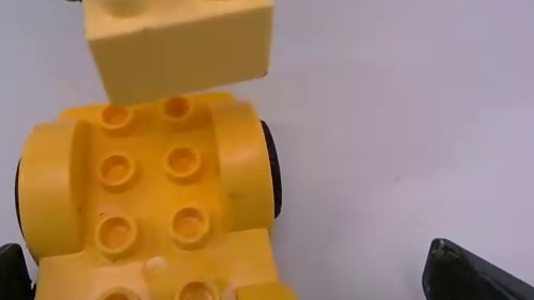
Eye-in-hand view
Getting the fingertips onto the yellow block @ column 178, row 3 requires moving 0.9 cm to the left, 5.8 cm up and 0.4 cm forward.
